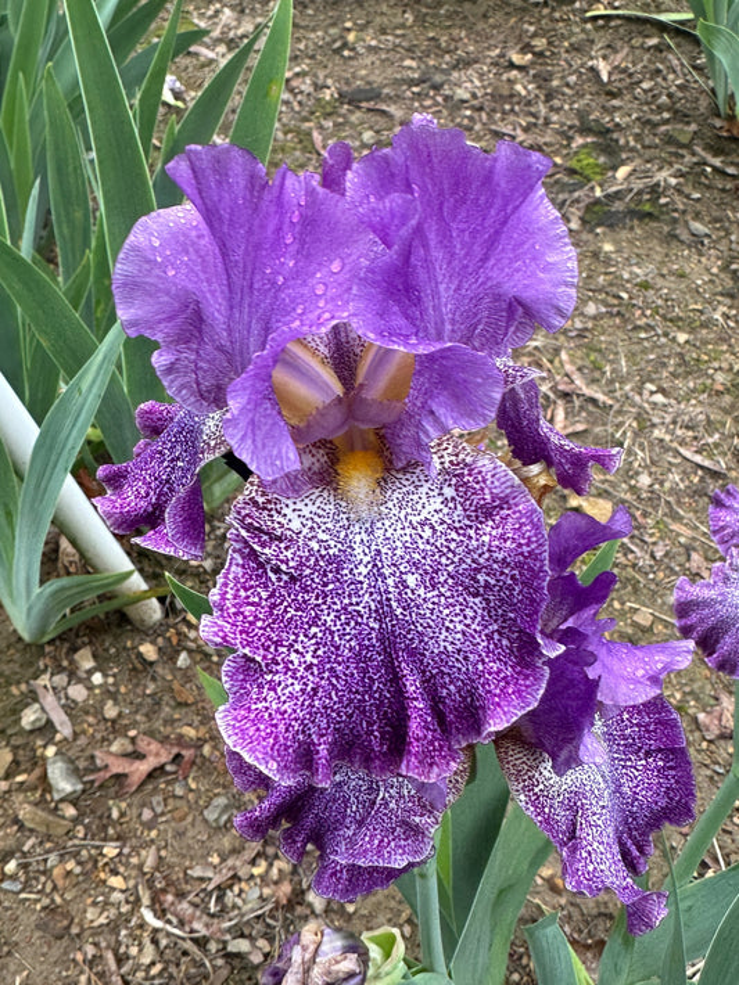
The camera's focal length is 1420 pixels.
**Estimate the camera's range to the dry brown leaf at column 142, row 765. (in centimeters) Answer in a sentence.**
The dry brown leaf at column 142, row 765 lies at roughly 65.8 cm from the camera.

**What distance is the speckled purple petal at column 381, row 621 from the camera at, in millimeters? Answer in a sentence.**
The estimated depth of the speckled purple petal at column 381, row 621 from the camera is 361 mm.

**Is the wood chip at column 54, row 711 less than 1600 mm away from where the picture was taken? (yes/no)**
Yes.

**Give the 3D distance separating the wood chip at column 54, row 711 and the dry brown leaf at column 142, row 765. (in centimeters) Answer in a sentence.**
The direct distance between the wood chip at column 54, row 711 and the dry brown leaf at column 142, row 765 works out to 5.1 cm.

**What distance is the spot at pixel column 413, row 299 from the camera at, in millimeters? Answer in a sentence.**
The estimated depth of the spot at pixel column 413, row 299 from the camera is 362 mm.

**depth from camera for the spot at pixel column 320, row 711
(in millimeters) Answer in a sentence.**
The estimated depth of the spot at pixel column 320, row 711 from the camera is 358 mm.

